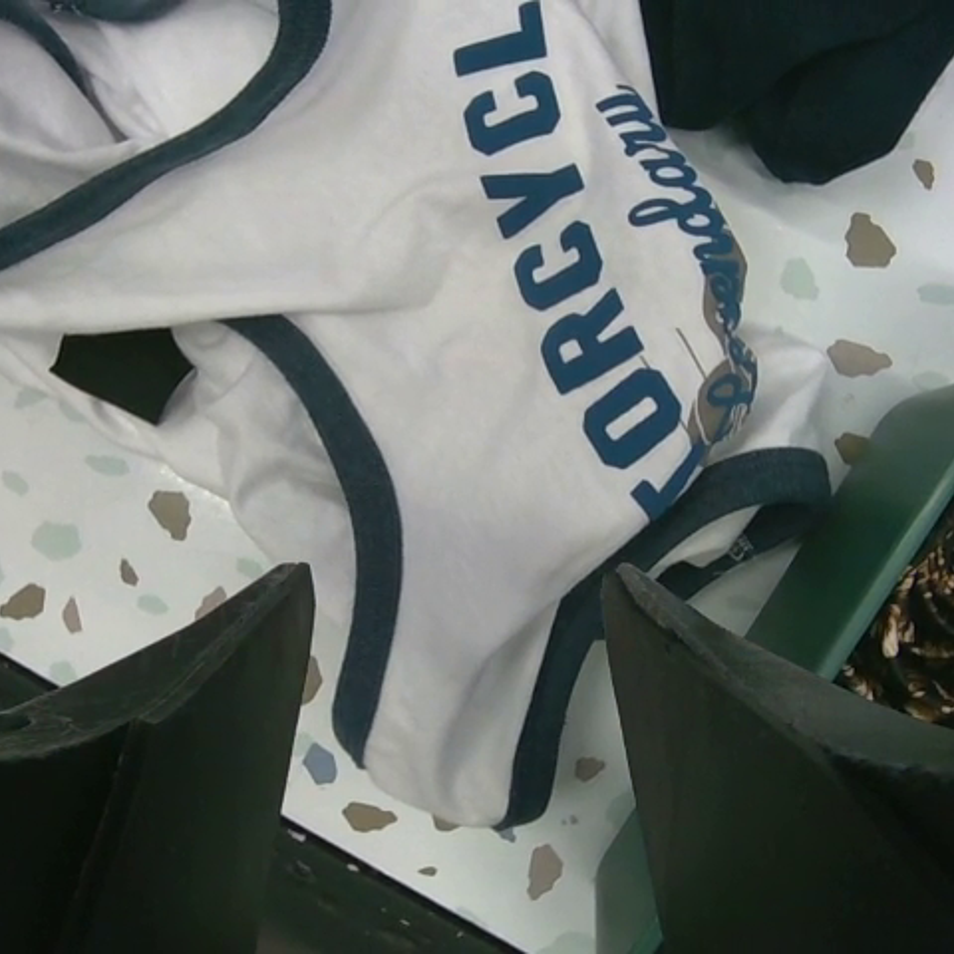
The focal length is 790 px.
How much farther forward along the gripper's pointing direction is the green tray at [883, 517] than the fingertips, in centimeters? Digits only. 4.3
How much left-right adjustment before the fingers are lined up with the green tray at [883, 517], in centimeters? 11.2 to the right
